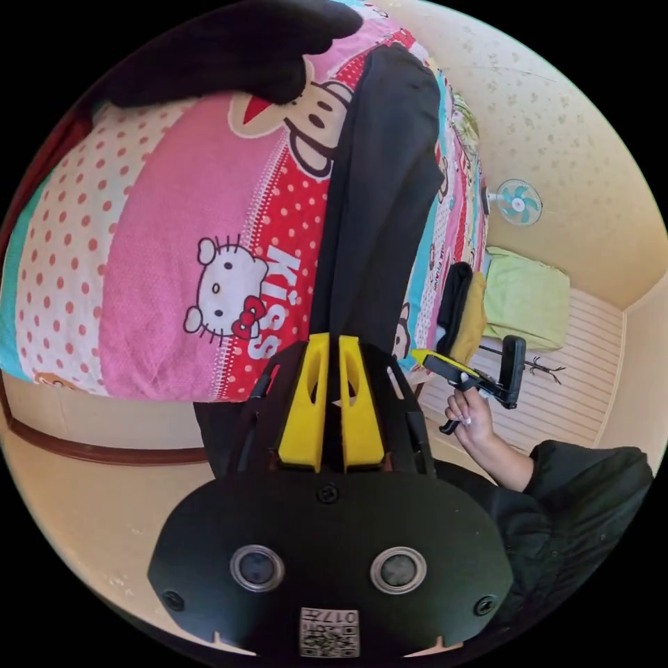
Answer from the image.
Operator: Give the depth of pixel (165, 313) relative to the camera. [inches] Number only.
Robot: 4.3
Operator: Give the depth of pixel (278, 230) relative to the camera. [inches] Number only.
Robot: 6.1
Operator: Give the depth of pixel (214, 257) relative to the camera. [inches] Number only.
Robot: 4.9
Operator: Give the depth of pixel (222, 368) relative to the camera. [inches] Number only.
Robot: 6.1
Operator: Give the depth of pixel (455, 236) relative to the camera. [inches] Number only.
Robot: 22.3
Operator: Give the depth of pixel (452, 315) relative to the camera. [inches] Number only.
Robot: 21.7
